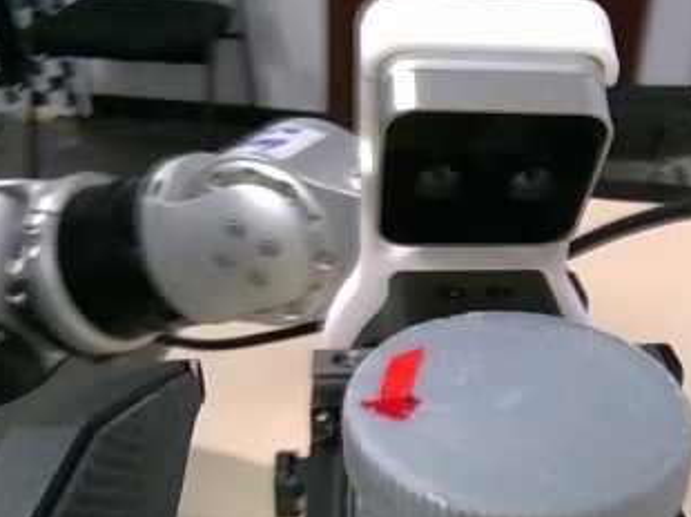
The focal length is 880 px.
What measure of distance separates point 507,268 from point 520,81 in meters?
0.048

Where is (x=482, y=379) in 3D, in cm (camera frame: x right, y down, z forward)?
(1.6, 1.5, 10.4)

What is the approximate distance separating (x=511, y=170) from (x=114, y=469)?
0.103 meters

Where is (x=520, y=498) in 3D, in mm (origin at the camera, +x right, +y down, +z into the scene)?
(18, 24, 86)

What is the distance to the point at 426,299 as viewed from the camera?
17.8 cm

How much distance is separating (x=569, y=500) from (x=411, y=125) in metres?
0.085

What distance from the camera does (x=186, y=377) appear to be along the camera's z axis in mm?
99

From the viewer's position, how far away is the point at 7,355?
31.5 centimetres

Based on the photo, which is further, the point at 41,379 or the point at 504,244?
the point at 41,379

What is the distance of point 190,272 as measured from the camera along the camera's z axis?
285 millimetres

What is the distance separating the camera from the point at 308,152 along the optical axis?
0.285 m

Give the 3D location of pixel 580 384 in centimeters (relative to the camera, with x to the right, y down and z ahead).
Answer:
(2.8, 1.5, 10.3)

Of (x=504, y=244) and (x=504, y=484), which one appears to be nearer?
(x=504, y=484)

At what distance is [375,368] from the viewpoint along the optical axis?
0.357ft

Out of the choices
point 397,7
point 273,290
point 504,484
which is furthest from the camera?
point 273,290

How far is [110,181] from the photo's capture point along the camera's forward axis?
1.029 feet

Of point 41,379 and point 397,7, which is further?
point 41,379

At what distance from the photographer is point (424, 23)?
0.507 ft

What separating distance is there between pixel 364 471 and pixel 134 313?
222 millimetres

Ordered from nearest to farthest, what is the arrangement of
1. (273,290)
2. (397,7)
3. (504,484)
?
(504,484) < (397,7) < (273,290)

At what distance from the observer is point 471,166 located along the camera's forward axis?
0.160 m
